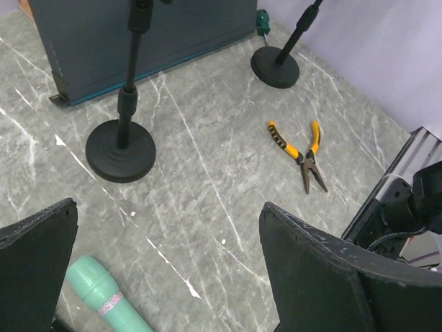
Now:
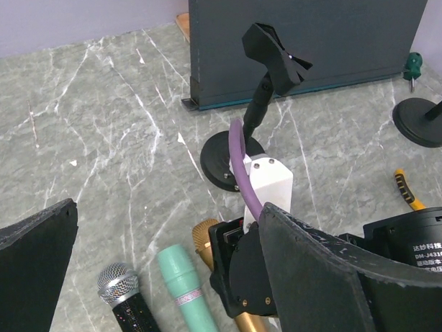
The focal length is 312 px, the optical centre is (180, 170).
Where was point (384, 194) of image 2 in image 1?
[263, 146]
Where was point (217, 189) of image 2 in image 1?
[111, 185]
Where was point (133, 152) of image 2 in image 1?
[8, 169]
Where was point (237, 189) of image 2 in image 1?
[132, 178]
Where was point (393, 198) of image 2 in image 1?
[270, 148]
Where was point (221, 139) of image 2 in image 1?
[103, 131]
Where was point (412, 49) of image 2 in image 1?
[259, 6]
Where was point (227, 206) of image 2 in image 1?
[126, 198]
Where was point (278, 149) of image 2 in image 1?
[163, 127]
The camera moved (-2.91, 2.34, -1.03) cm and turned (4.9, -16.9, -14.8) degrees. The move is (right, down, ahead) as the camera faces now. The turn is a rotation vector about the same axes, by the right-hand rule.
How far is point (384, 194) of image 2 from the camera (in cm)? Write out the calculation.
Match in image 1: (263, 146)
Lens distortion: small
Without the rotation = (263, 146) rotated by (-4.9, 16.9, 14.8) degrees = (373, 209)
Disparity in y = 209 − 194 = 15 px
Pixels from centre = 209 − 170 = 39 px
Depth = (focal length × move down − pixels from centre × move ahead) ÷ disparity = (312 × 2.34 − 39 × (-1.03)) ÷ 15 = (730.08 − (-40.17)) ÷ 15 = 770.25 ÷ 15 = 51.4 cm
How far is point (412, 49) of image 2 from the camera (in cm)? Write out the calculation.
Match in image 1: (259, 6)
Lens distortion: small
Without the rotation = (259, 6) rotated by (-4.9, 16.9, 14.8) degrees = (404, 58)
Disparity in y = 58 − 49 = 9 px, too small to triangulate
Depth by eye ≈ 73.9 cm
